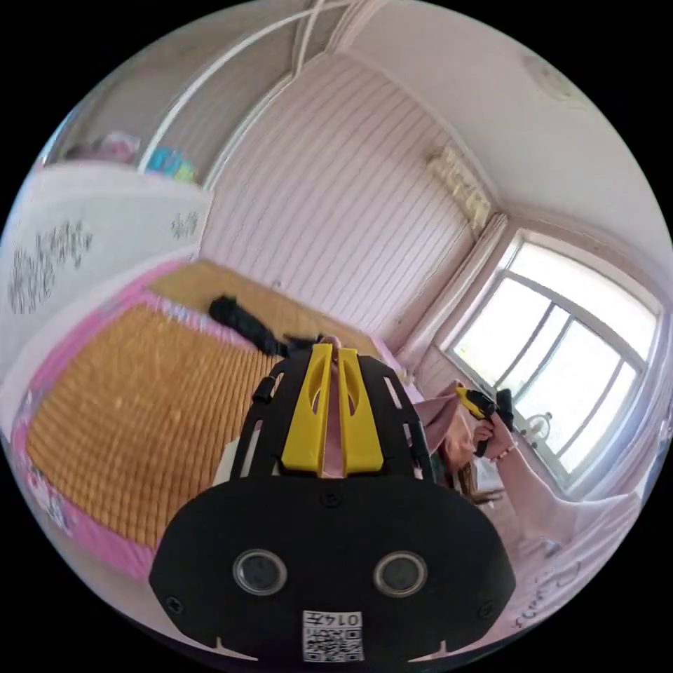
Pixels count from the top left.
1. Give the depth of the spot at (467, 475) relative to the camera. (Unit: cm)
74.7cm
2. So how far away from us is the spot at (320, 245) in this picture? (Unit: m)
1.768m
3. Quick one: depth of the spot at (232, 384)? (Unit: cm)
70.5cm
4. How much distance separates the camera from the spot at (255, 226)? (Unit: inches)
59.6in
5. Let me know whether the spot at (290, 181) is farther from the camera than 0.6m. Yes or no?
yes
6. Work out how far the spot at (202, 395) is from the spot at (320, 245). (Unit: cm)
166.7cm
